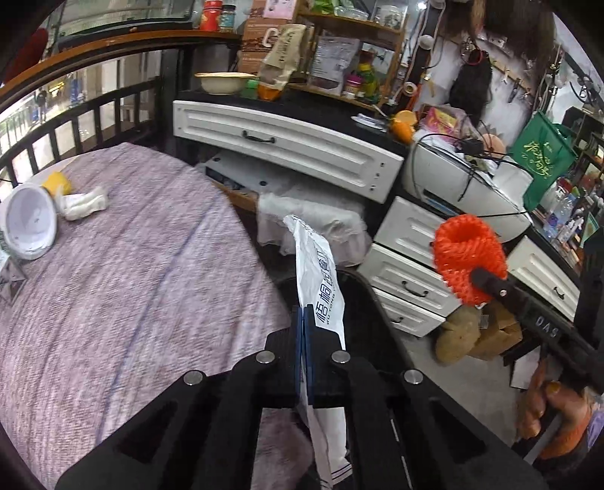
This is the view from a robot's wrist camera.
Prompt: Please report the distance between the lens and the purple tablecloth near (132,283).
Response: around 16.2 cm

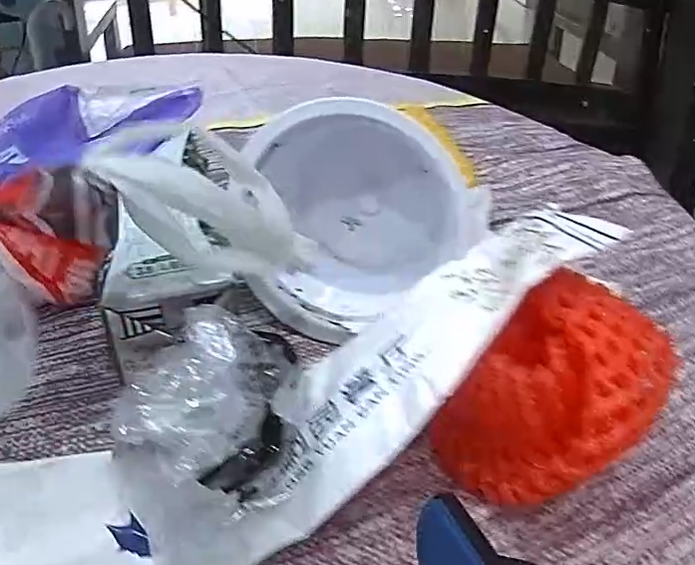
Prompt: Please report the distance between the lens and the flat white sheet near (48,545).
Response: around 15.3 cm

